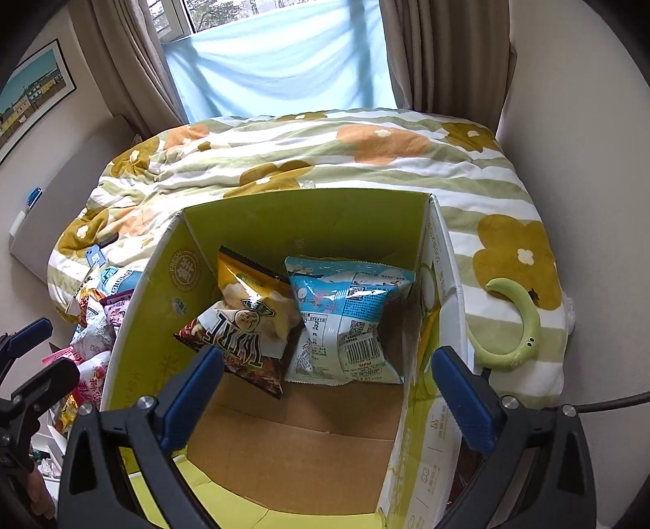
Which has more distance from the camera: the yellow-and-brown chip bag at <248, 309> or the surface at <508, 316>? The surface at <508, 316> is deeper.
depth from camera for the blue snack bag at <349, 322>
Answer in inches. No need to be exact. Approximately 7 in.
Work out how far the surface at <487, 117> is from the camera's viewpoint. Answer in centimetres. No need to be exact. Somewhere near 79 cm.
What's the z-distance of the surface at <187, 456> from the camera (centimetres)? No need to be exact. The depth is 19 cm.
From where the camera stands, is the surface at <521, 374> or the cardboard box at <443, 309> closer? I'd say the cardboard box at <443, 309>.
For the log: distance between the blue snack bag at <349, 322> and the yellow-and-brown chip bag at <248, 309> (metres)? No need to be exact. Just about 0.08 m.
